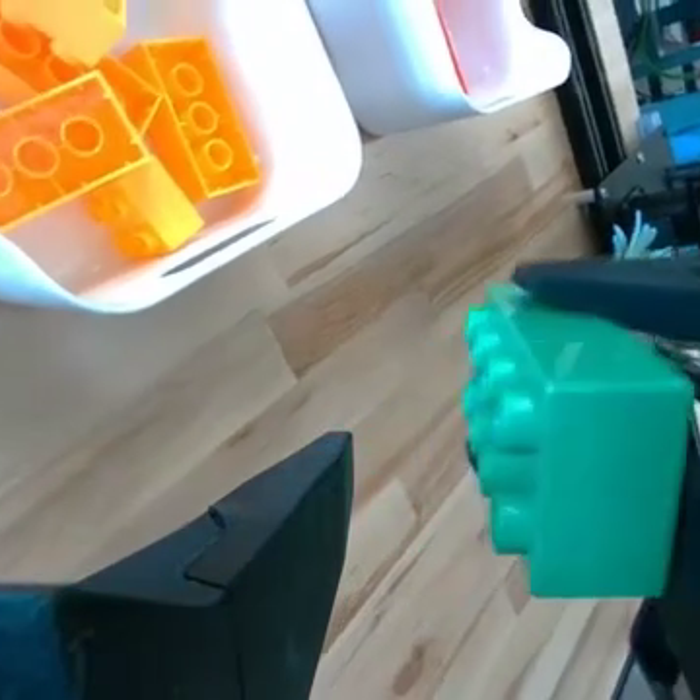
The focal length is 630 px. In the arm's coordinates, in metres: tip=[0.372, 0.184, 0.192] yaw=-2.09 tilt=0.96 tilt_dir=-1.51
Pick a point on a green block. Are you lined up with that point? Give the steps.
Green block: pixel (578, 399)
Going straight down, the gripper lands at: (59, 447)
Error right in the image ≈ -0.018 m (as if seen from straight overhead; perspective puts the point's pixel right of the landing spot)
Error up in the image ≈ 0.010 m
Image right, in the arm's axes = (cos(yaw), sin(yaw)) = (cos(-2.09), sin(-2.09)) = (-0.496, -0.868)
Image up, in the arm's axes = (-sin(yaw), cos(yaw)) = (0.868, -0.496)
Move = error right * image right + error up * image up = -0.018 * (-0.496, -0.868) + 0.010 * (0.868, -0.496) = (0.018, 0.011) m
Goal = tip + move = (0.372, 0.184) + (0.018, 0.011) = (0.390, 0.195) m
Length of the move = sqrt(0.018^2 + 0.011^2) = 0.021 m
Lined up (within 0.02 m)? 0.021 >= 0.02, so no
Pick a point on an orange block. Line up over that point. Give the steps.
Orange block: pixel (37, 154)
Going straight down, the gripper lands at: (59, 447)
Error right in the image ≈ -0.026 m
Error up in the image ≈ 0.099 m
Image right, in the arm's axes = (cos(yaw), sin(yaw)) = (cos(-2.09), sin(-2.09)) = (-0.496, -0.868)
Image up, in the arm's axes = (-sin(yaw), cos(yaw)) = (0.868, -0.496)
Move = error right * image right + error up * image up = -0.026 * (-0.496, -0.868) + 0.099 * (0.868, -0.496) = (0.099, -0.027) m
Goal = tip + move = (0.372, 0.184) + (0.099, -0.027) = (0.471, 0.157) m
Length of the move = sqrt(0.099^2 + (-0.027)^2) = 0.103 m
Already lined up (within 0.02 m)? 0.103 >= 0.02, so no
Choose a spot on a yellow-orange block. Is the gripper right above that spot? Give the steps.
Yellow-orange block: pixel (140, 205)
Going straight down, the gripper lands at: (59, 447)
Error right in the image ≈ 0.011 m
Error up in the image ≈ 0.092 m
Image right, in the arm's axes = (cos(yaw), sin(yaw)) = (cos(-2.09), sin(-2.09)) = (-0.496, -0.868)
Image up, in the arm's axes = (-sin(yaw), cos(yaw)) = (0.868, -0.496)
Move = error right * image right + error up * image up = 0.011 * (-0.496, -0.868) + 0.092 * (0.868, -0.496) = (0.074, -0.055) m
Goal = tip + move = (0.372, 0.184) + (0.074, -0.055) = (0.446, 0.129) m
Length of the move = sqrt(0.074^2 + (-0.055)^2) = 0.092 m
Lined up (within 0.02 m)? 0.092 >= 0.02, so no
